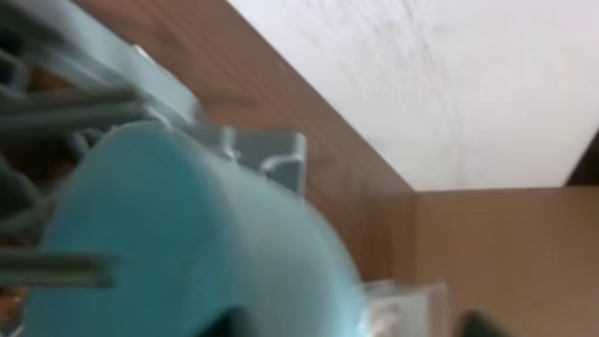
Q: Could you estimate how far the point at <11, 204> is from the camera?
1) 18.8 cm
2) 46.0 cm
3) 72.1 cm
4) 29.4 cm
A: 1
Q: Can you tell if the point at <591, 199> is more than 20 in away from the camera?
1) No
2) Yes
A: 2
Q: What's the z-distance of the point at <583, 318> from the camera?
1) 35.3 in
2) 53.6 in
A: 1
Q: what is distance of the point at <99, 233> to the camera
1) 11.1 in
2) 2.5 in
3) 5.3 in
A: 3
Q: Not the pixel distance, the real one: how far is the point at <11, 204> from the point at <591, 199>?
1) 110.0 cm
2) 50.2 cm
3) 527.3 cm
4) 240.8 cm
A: 1
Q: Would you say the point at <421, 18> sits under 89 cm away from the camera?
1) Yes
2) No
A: 1
